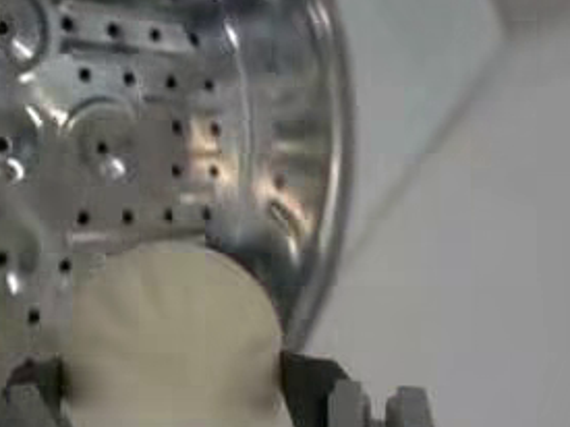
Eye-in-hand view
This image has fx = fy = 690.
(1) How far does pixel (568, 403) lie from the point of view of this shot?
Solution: 18.8in
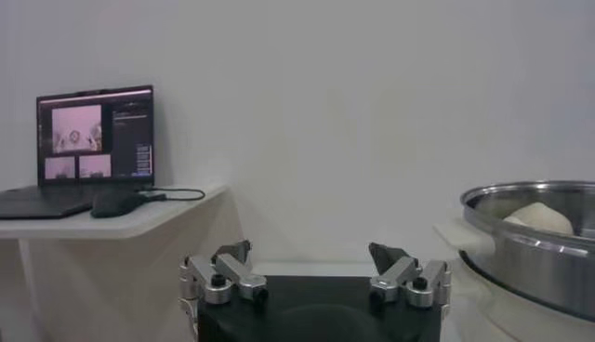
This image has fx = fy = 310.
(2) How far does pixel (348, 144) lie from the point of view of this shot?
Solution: 28.0in
